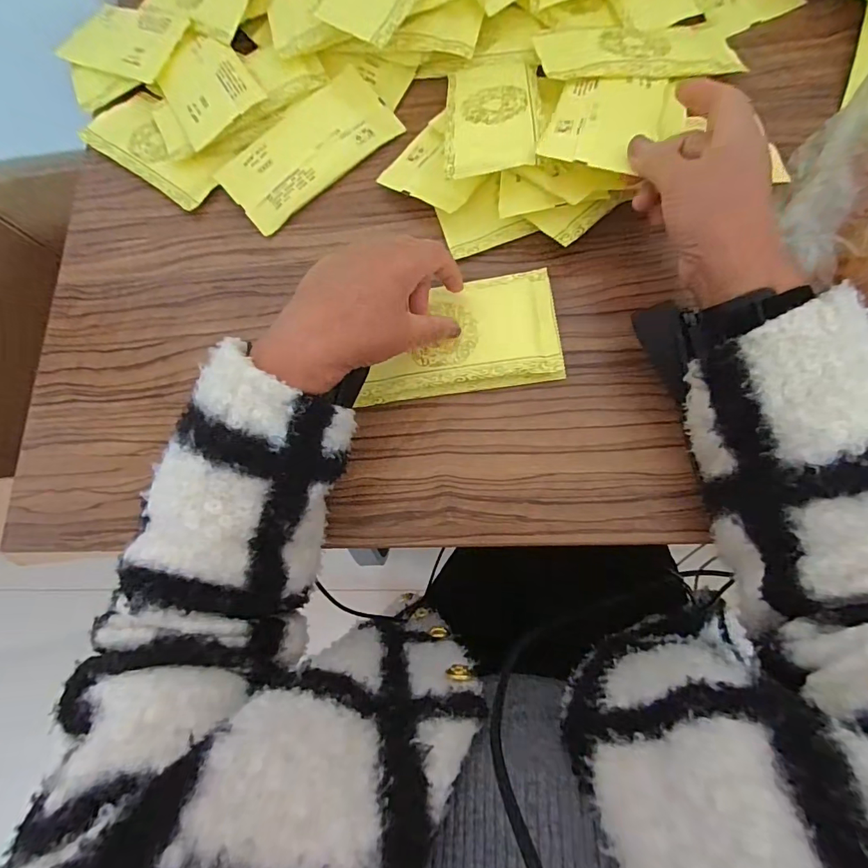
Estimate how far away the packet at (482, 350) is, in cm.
36.2
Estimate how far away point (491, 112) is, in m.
0.382
